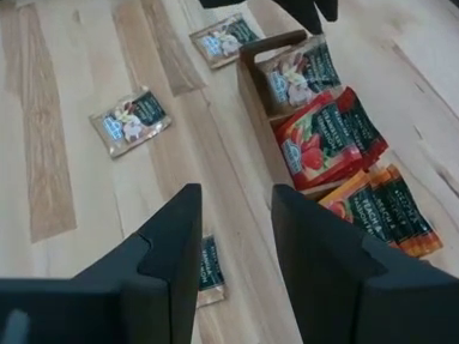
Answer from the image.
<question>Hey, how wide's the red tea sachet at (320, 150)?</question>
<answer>about 61 mm</answer>
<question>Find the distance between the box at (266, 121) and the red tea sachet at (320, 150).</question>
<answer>about 56 mm</answer>
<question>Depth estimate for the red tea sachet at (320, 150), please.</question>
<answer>about 327 mm</answer>
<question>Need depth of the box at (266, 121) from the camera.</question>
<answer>about 358 mm</answer>
